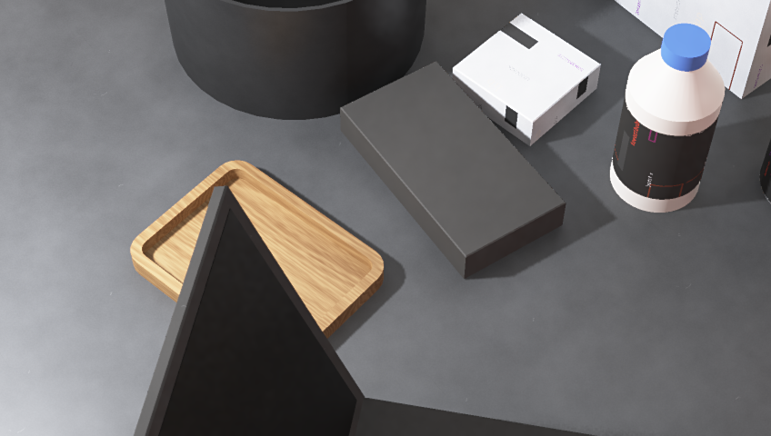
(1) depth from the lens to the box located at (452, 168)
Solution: Roughly 102.8 cm
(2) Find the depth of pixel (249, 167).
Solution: Roughly 104.5 cm
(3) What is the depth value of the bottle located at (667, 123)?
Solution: Roughly 96.4 cm
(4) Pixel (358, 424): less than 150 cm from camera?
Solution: Yes
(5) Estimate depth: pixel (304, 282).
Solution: Roughly 100.0 cm
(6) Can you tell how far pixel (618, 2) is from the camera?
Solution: Roughly 115.9 cm
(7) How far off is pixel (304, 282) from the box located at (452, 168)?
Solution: Roughly 13.0 cm
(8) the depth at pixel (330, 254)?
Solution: Roughly 101.3 cm
